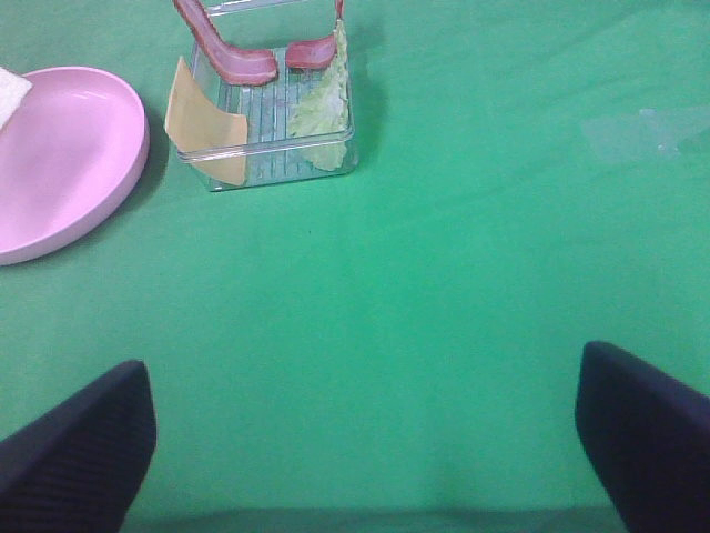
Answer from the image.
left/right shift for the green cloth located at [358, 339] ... Right: 0.7 centimetres.
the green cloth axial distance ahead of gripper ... 21.0 centimetres.
